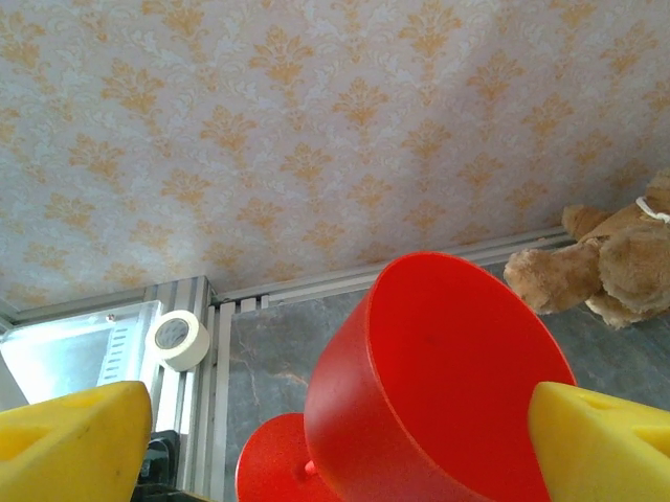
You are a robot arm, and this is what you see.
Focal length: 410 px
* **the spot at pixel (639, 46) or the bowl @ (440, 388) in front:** The bowl @ (440, 388)
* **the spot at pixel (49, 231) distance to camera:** 49.5cm
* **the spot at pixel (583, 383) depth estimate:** 42.1cm
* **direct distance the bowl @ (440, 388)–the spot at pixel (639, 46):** 45.1cm
